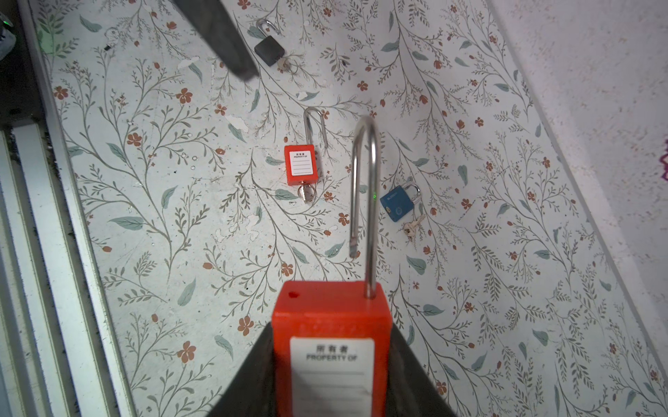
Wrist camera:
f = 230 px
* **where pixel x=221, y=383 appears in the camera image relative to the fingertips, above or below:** below
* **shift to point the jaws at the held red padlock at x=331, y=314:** right by 0.1 cm, up by 2.6 cm
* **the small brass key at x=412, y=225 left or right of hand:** right
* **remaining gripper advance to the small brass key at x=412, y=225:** 22.6 cm
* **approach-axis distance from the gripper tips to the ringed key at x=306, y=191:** 22.6 cm
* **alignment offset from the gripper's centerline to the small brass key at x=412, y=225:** right by 12.1 cm, down by 9.5 cm
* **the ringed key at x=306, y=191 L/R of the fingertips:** left
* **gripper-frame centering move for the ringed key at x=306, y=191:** left by 3.1 cm, down by 4.3 cm
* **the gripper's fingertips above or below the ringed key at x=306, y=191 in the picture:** below
